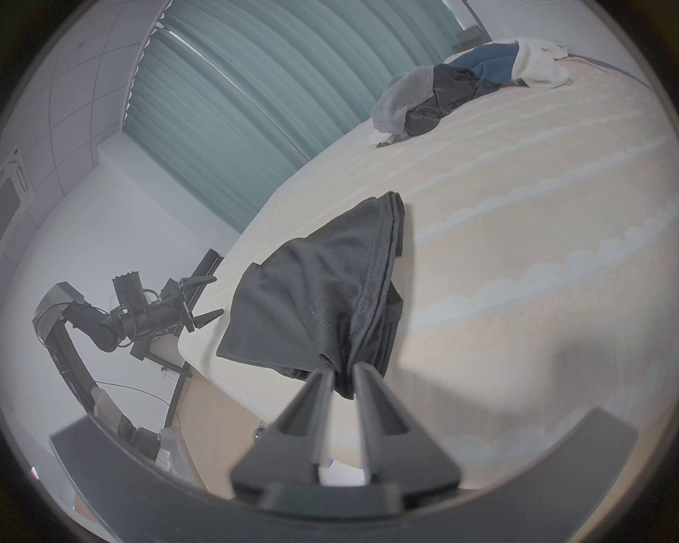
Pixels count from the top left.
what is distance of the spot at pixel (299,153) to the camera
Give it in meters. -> 1.495 m
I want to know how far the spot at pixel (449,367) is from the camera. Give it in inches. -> 3.1 in
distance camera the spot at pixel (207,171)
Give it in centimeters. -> 171.5 cm
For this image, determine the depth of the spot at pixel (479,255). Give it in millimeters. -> 102 mm
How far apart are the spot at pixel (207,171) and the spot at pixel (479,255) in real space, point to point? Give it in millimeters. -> 2595 mm
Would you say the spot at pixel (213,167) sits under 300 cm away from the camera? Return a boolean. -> True
